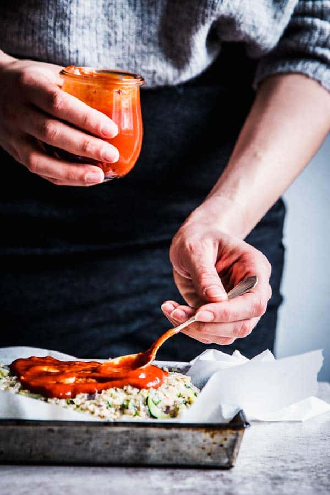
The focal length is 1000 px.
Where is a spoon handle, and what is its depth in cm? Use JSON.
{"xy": [230, 295], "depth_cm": 79.3}
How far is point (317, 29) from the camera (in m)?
0.96
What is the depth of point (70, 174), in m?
0.80
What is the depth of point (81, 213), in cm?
104.4
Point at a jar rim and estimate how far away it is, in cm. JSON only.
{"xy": [105, 76], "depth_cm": 78.6}
